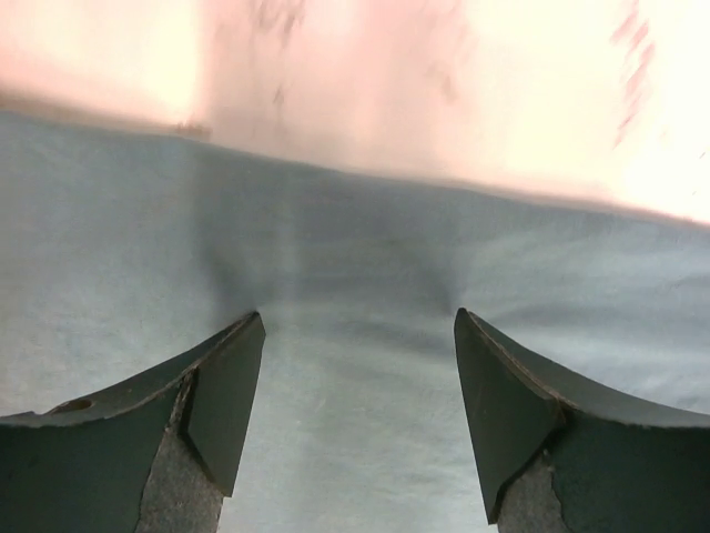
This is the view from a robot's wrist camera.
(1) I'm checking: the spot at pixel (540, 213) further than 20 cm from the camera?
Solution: No
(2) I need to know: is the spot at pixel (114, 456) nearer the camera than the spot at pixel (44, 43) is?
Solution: Yes
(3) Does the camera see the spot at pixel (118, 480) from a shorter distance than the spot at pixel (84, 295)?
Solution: Yes
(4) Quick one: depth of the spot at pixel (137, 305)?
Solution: About 14.5 cm from the camera.
